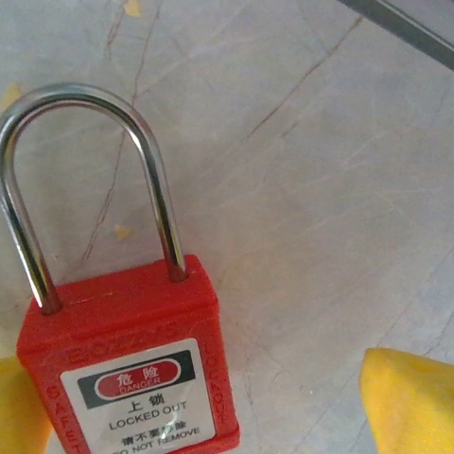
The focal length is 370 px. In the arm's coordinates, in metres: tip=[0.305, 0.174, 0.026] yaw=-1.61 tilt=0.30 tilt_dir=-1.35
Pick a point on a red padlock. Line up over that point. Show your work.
Red padlock: at (132, 364)
Where the gripper would land: (210, 368)
Gap right in the picture: about -0.020 m
Gap up in the picture: about 0.014 m
Picture right, in the arm's axes = (cos(yaw), sin(yaw)) = (cos(-1.61), sin(-1.61)) = (-0.039, -0.999)
Picture up, in the arm's axes = (-sin(yaw), cos(yaw)) = (0.999, -0.039)
Move = gap right * picture right + gap up * picture up = -0.020 * (-0.039, -0.999) + 0.014 * (0.999, -0.039) = (0.015, 0.019) m
Target = tip + move = (0.305, 0.174) + (0.015, 0.019) = (0.320, 0.193) m
Length of the move = sqrt(0.015^2 + 0.019^2) = 0.024 m
Already lined up (within 0.02 m)? 0.024 >= 0.02, so no
